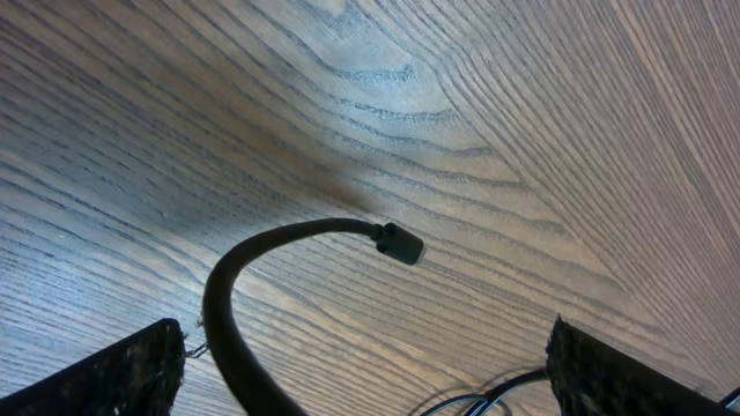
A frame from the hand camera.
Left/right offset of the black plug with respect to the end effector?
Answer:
Right: 1.6 cm.
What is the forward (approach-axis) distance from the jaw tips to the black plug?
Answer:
10.2 cm.
